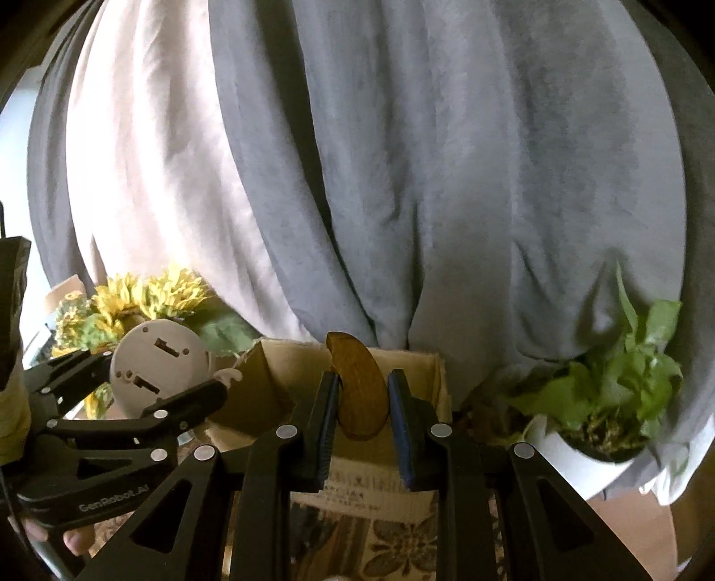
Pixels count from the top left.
From the camera, how far is pixel (415,366)? -> 30.4 cm
Can you tell how far pixel (265,135) is from the camera? -> 21.3 cm
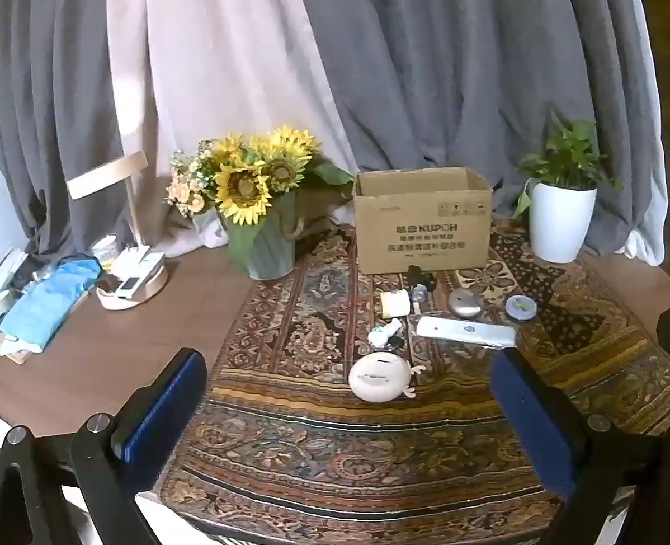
From the camera, how far is pixel (105,383)? -> 43.6 cm
Can you tell how far pixel (256,379) is from the camera? -> 42.8 cm
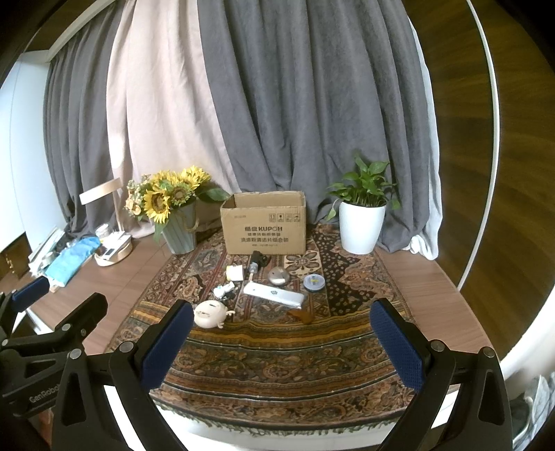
From the camera, how far is pixel (373,385)? -> 25.4 cm
Can you tell how far pixel (204,148) is from the camera? -> 62.3 cm
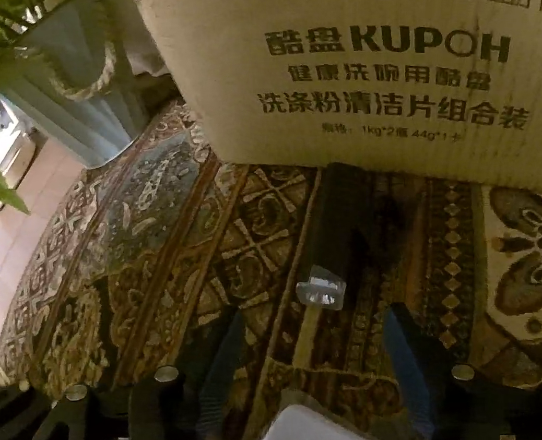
From the camera, how far is pixel (211,353)? -> 8.7 cm
Can you tell how far pixel (73,285) is from the camera? -> 21.5 cm
